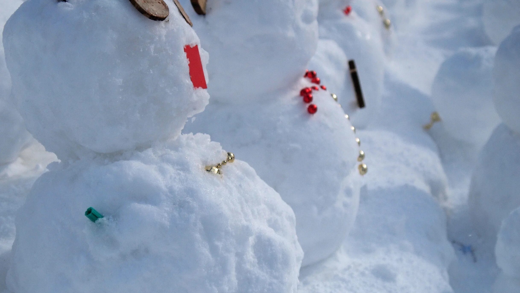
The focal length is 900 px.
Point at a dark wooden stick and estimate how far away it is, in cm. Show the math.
Pixel: (356, 84)
Opposite edges: (350, 60), (362, 107)
Span in the image = √((362 - 350)² + (107 - 60)²) = 49 px
Physical span ≈ 4.7 cm
Depth = focal length × physical span / span in the image = 900 × 4.7 / 49 = 86.3 cm
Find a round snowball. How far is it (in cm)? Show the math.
Pixel: (101, 72)
Opposite edges: (4, 40), (205, 103)
Span in the image = √((205 - 4)² + (103 - 40)²) = 211 px
Physical span ≈ 11.4 cm
Depth = focal length × physical span / span in the image = 900 × 11.4 / 211 = 48.6 cm
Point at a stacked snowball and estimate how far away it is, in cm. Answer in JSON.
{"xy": [275, 97], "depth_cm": 65.8}
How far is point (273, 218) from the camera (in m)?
0.527
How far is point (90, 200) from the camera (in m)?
0.487
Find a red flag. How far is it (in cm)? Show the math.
Pixel: (195, 67)
Opposite edges: (189, 44), (201, 88)
Span in the image = √((201 - 189)² + (88 - 44)²) = 46 px
Physical span ≈ 2.6 cm
Depth = focal length × physical span / span in the image = 900 × 2.6 / 46 = 50.9 cm
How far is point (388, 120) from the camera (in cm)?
99.2
